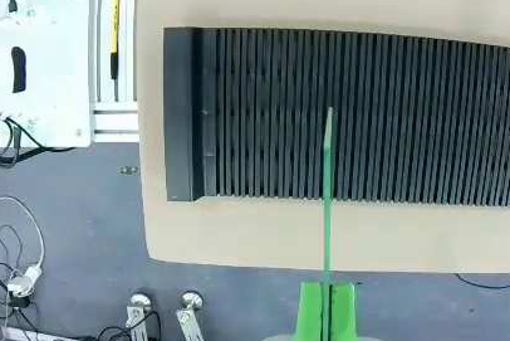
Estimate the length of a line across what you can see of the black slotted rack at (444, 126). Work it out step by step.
Real span ≈ 17.8 cm
Edges: (382, 201), (387, 34)
Apparent span = √((387 - 382)² + (201 - 34)²) = 167 px
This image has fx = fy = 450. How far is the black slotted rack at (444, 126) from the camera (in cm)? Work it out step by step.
Depth = focal length · real span / apparent span = 450 · 17.8 / 167 = 48.0 cm
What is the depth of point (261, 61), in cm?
43.9
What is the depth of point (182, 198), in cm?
45.3
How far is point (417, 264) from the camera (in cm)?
53.0
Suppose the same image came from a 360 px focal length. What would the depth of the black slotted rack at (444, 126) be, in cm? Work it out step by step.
Depth = focal length · real span / apparent span = 360 · 17.8 / 167 = 38.4 cm
